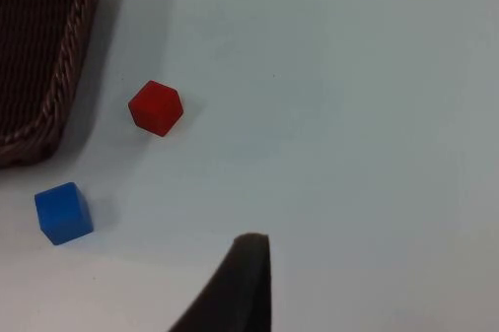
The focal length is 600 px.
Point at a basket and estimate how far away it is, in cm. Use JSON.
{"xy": [79, 21], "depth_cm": 48.9}
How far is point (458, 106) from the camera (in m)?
0.505
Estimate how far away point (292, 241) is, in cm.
42.9
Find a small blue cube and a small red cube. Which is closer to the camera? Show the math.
Small blue cube: at (63, 213), depth ≈ 41.6 cm
Small red cube: at (157, 108), depth ≈ 47.9 cm
Compare the depths: 41.6 < 47.9
Closer: small blue cube
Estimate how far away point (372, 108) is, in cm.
50.7
